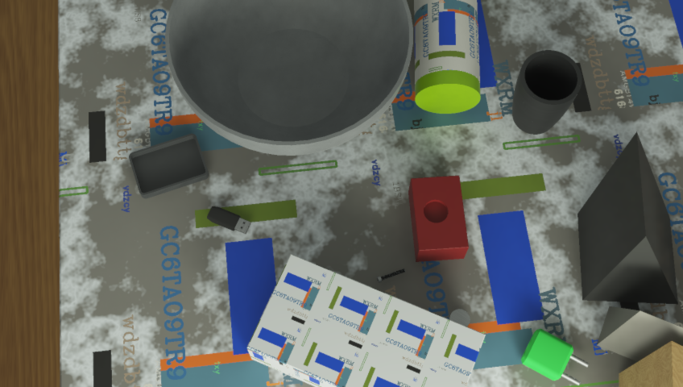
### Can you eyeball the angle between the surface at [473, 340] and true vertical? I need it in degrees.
90 deg.

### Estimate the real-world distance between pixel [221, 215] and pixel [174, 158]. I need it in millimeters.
81 millimetres.

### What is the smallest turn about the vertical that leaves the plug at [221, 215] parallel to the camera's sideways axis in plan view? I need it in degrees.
23 deg.

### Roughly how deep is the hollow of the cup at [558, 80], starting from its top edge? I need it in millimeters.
77 millimetres.

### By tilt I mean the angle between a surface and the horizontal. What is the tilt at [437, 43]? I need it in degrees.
22 deg.

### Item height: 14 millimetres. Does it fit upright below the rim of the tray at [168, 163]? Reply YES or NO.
NO.

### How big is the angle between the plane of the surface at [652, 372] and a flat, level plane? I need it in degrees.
90 deg.

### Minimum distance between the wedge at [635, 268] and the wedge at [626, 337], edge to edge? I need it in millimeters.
5 millimetres.

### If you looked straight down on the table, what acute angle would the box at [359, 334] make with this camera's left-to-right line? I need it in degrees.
23 deg.

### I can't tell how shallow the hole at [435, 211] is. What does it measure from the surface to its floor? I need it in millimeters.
5 millimetres.

